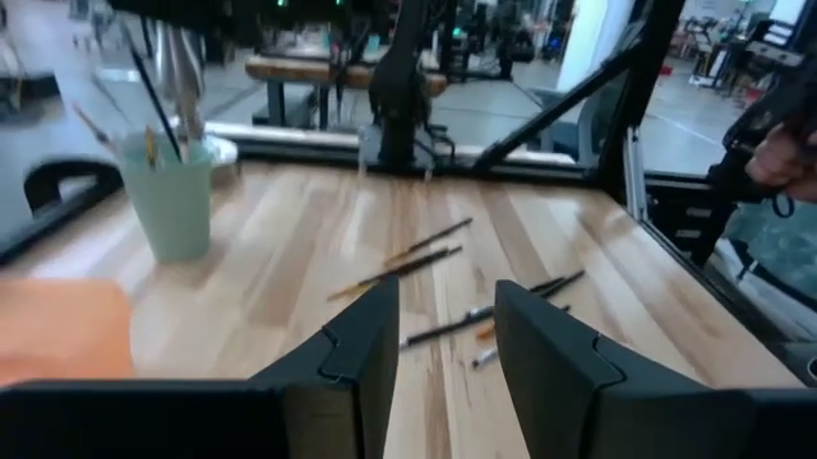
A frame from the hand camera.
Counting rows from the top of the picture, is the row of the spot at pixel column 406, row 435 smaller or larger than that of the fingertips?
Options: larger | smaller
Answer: larger
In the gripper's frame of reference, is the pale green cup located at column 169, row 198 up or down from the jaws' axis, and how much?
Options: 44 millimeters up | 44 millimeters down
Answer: 44 millimeters down
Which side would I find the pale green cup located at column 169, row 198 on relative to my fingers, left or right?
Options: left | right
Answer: left
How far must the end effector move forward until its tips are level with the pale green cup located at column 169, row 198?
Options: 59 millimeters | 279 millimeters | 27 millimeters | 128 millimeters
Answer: 279 millimeters
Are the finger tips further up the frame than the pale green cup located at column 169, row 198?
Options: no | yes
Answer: no
